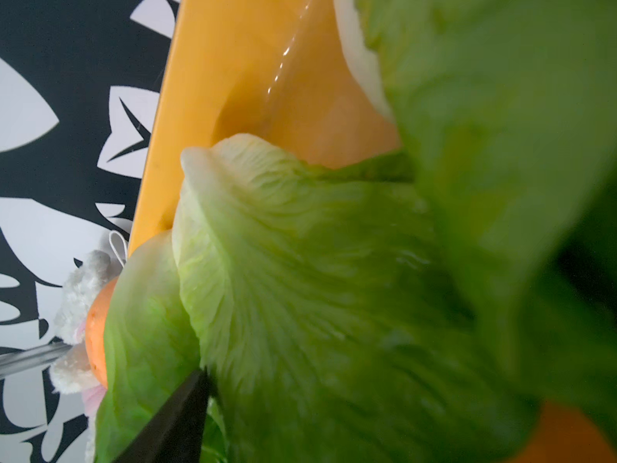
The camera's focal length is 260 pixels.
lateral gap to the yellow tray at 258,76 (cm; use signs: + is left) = 2.5
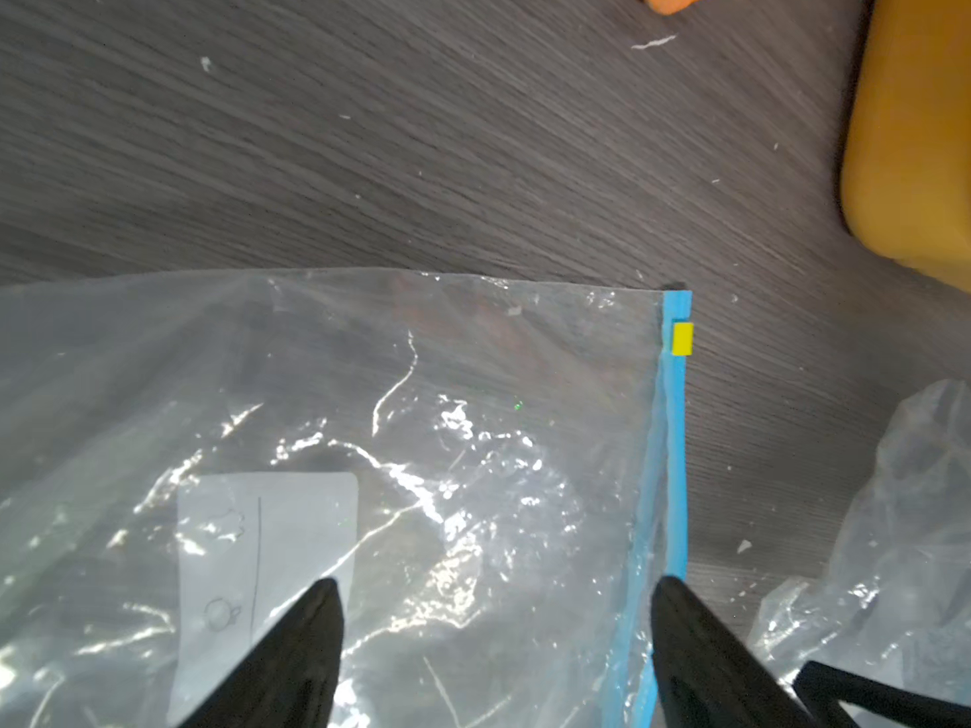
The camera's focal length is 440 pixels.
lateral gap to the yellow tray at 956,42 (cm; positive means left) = -19.1
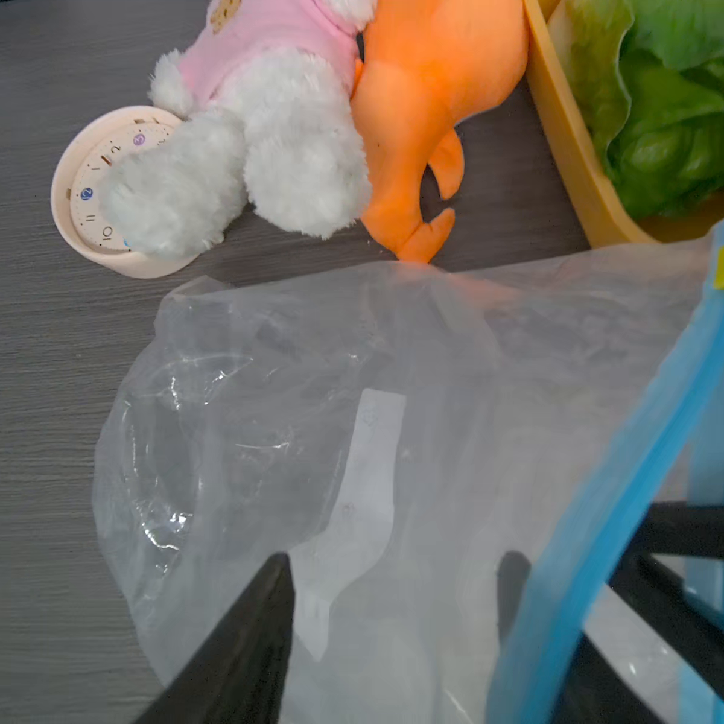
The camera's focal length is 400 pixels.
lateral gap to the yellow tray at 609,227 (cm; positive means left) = -13.1
